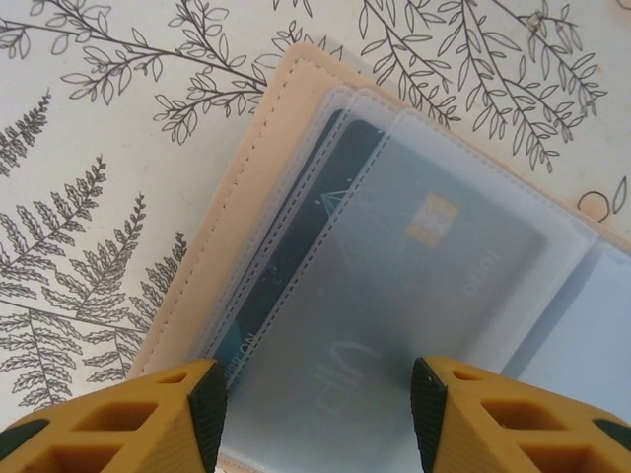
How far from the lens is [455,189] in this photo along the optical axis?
0.303 feet

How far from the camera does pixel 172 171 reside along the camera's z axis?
0.307 feet

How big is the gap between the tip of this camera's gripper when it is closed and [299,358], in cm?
0.7

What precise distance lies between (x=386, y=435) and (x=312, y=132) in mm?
81

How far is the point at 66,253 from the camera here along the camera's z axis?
9.5 cm

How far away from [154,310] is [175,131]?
45 mm

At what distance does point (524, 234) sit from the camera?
96 mm

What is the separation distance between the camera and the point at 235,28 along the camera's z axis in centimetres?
8.9

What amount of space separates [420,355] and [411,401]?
0.038 feet

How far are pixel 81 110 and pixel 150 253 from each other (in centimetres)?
3.7

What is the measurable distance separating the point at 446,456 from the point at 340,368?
3.3 centimetres

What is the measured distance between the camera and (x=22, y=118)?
0.09 m

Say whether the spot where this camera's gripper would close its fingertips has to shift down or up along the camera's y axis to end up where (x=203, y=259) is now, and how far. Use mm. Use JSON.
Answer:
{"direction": "up", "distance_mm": 28}

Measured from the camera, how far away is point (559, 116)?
97 millimetres

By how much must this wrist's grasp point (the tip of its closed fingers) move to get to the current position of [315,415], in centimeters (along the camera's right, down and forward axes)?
(-0.1, 1.3, 0.7)

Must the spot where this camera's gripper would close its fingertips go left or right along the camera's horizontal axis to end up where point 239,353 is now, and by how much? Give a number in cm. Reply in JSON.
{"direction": "left", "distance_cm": 2.0}

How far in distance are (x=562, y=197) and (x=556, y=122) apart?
0.063 feet

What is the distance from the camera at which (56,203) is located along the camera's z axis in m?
0.09

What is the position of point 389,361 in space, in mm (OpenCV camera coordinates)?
(19, 32, 99)

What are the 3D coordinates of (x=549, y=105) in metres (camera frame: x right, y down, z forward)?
(0.058, -0.033, 0.096)

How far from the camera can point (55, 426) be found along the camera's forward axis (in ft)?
0.20

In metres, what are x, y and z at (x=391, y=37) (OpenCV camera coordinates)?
(0.018, -0.047, 0.092)
